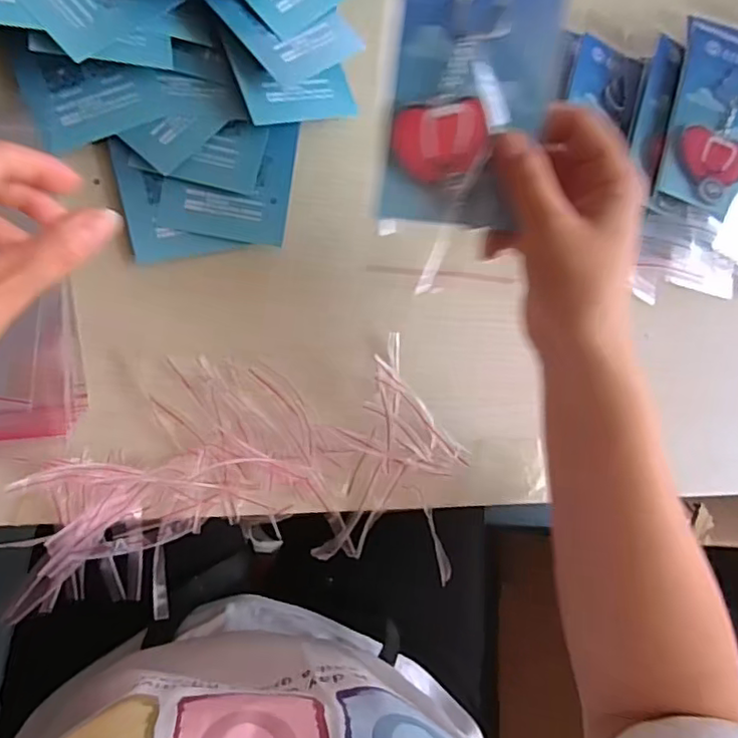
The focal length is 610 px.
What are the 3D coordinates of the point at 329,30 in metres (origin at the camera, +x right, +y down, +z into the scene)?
(-0.027, -0.222, 0.413)

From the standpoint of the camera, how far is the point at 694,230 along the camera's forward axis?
0.433 meters

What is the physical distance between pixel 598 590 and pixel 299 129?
333mm

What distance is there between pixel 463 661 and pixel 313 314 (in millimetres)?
393

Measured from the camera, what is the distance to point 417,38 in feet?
1.002

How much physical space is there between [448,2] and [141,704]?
35.2 centimetres

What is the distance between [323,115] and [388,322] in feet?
0.472

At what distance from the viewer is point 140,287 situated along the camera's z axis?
37.0 centimetres

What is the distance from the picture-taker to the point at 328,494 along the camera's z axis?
1.214 ft

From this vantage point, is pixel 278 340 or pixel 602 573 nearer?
pixel 602 573

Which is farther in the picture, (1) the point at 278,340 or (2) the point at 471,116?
(1) the point at 278,340

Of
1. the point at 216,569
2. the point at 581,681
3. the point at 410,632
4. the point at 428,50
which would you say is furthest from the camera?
the point at 410,632

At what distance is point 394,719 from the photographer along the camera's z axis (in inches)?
10.12

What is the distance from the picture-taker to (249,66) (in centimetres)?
39.0

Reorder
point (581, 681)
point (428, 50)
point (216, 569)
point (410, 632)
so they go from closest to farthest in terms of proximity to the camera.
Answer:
point (428, 50), point (581, 681), point (216, 569), point (410, 632)

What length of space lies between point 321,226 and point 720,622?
31.7 centimetres

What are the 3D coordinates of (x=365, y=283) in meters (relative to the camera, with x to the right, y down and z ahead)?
(-0.003, -0.055, 0.399)

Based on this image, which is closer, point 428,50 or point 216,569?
point 428,50

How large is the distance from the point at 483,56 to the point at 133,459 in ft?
0.938

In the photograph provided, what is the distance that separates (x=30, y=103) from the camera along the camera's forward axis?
0.369 m

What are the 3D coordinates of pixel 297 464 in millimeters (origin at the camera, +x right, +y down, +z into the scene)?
(-44, 58, 367)

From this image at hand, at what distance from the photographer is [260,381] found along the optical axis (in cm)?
37.9

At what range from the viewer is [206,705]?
10.07 inches
